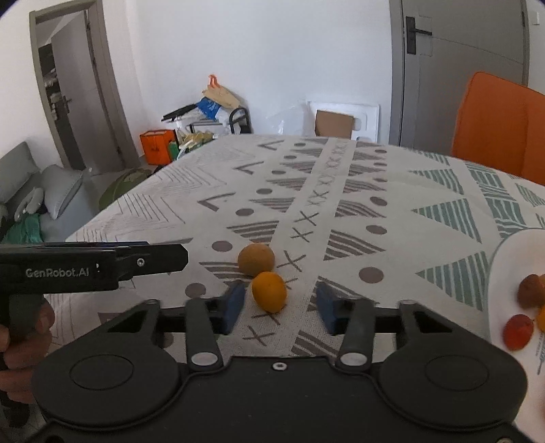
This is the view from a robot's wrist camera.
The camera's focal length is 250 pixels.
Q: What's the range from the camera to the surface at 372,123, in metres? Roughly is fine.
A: 1.40 m
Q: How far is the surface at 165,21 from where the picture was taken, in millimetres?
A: 1422 mm
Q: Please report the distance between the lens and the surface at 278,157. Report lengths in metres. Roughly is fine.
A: 0.36 m
